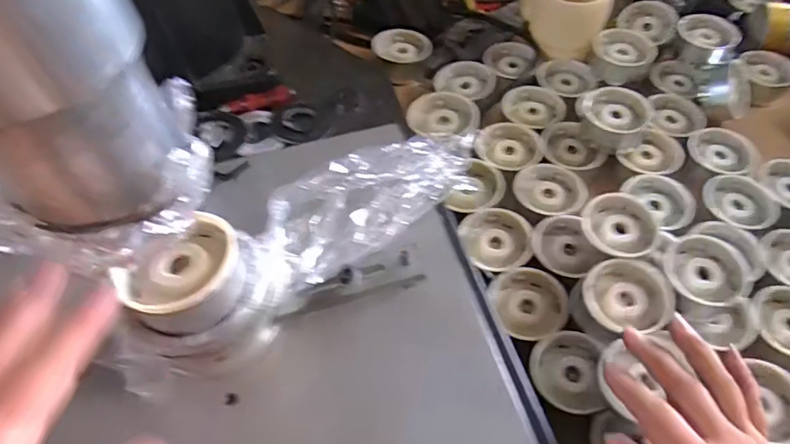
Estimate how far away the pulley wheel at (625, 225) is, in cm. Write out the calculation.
Edge pixels: (581, 225), (659, 225)
True span ~ 7.0 cm
Span in the image = 659 - 581 = 78 px
Focal length ~ 530 px
Distance = focal length * true span / span in the image = 530 * 7.0 / 78 = 47.6 cm
